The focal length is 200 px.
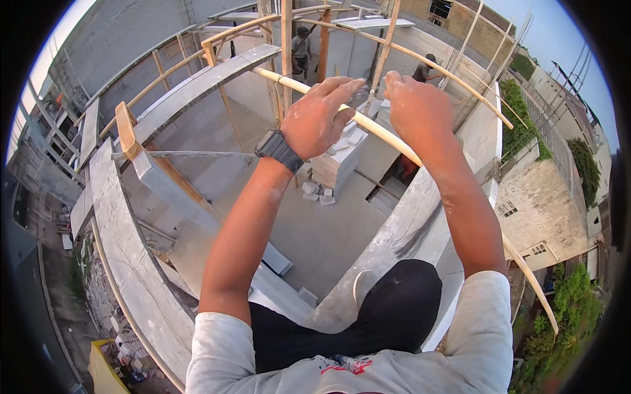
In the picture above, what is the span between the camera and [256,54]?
4.380 feet

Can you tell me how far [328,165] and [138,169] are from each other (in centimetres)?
183.1

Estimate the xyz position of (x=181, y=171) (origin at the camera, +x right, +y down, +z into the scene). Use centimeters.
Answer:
(-145.9, -30.8, 185.5)

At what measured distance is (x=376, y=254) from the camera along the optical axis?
753 millimetres

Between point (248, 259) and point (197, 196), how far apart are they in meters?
2.542

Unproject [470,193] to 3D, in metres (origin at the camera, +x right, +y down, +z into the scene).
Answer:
(0.196, -0.008, 0.200)

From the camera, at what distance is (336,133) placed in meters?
0.284

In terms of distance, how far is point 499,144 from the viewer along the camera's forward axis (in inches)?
47.22

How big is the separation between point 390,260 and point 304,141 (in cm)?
65.6

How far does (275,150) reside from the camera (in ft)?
0.827

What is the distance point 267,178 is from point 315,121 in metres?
0.099

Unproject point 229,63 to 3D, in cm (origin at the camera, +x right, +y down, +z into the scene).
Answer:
(-71.6, -114.8, 130.4)

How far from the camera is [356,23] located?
177.1 centimetres

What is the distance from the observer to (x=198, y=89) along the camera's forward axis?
1.141 m

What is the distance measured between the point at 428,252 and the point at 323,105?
0.767m

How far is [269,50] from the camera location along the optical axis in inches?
53.37

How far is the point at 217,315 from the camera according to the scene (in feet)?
0.751
